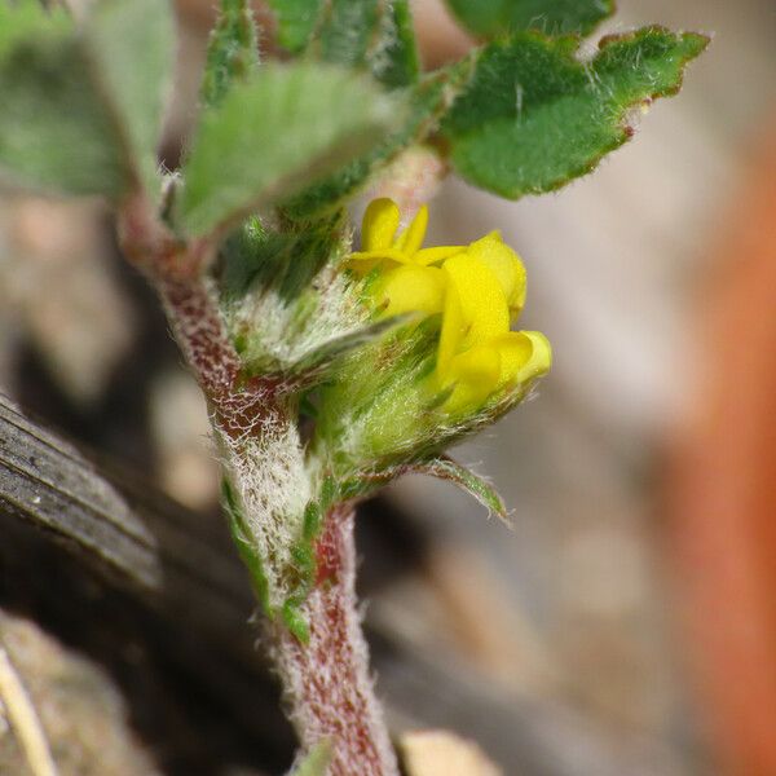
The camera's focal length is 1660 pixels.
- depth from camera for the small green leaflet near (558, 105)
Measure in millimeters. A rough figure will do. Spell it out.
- forty-four millimetres
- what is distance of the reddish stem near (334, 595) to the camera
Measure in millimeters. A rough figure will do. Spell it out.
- forty-three millimetres
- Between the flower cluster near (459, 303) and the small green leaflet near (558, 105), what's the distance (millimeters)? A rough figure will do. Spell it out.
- seven millimetres
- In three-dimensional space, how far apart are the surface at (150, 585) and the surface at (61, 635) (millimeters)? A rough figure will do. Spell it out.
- four millimetres
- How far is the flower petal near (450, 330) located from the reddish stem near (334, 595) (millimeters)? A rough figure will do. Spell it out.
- eight millimetres
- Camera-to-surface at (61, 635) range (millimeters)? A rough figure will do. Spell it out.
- forty-eight millimetres
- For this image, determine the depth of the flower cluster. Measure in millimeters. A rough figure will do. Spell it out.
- forty millimetres
